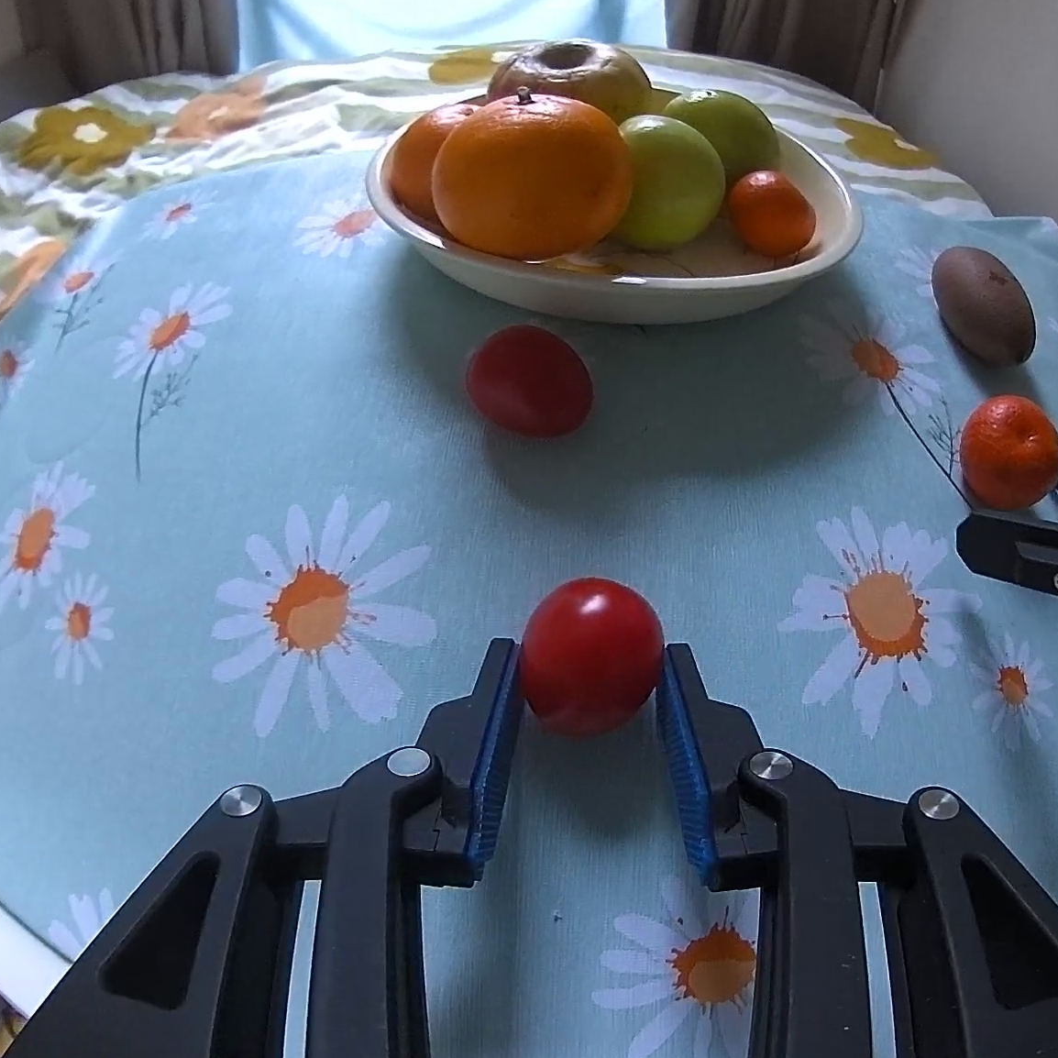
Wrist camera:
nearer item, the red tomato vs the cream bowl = red tomato
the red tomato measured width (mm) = 28
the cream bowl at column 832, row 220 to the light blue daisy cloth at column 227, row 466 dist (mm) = 240
